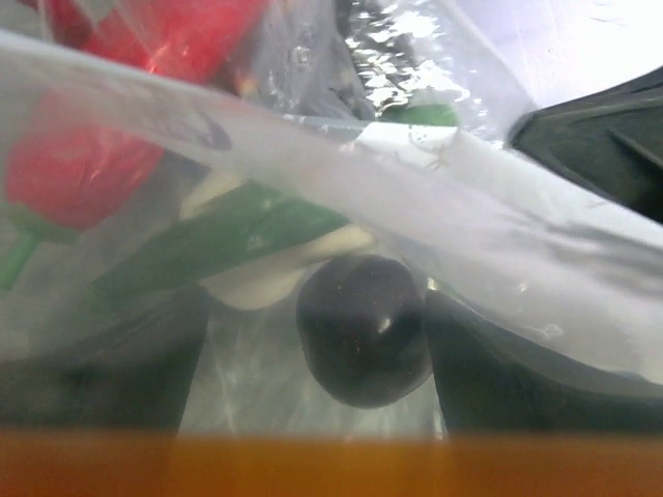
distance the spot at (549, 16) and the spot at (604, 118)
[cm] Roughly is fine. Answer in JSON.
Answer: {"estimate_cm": 42}
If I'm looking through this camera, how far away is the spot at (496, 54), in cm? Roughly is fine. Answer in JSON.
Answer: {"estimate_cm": 51}
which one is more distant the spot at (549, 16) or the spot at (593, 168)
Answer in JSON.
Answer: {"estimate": "spot at (549, 16)"}
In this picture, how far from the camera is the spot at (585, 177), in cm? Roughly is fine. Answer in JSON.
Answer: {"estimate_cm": 17}
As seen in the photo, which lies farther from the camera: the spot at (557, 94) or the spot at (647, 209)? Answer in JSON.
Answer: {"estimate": "spot at (557, 94)"}
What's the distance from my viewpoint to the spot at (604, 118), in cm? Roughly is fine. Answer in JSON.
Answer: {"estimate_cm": 16}
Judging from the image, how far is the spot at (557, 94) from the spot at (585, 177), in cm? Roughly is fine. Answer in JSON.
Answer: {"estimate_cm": 42}
